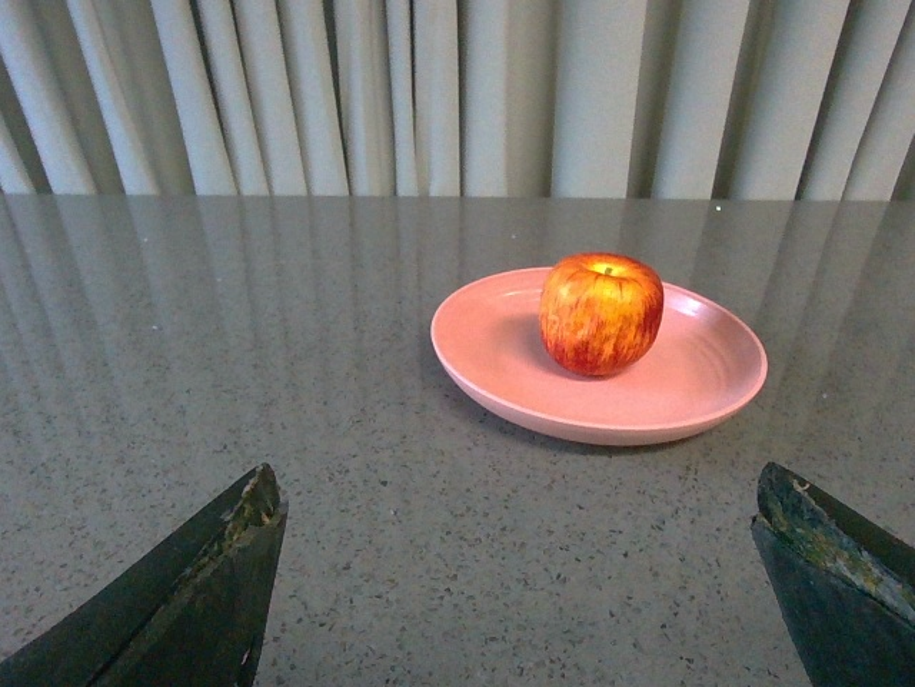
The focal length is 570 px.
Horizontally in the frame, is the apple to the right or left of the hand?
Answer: right
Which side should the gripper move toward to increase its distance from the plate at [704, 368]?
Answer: left
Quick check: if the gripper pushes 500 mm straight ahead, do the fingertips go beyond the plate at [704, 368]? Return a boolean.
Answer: true
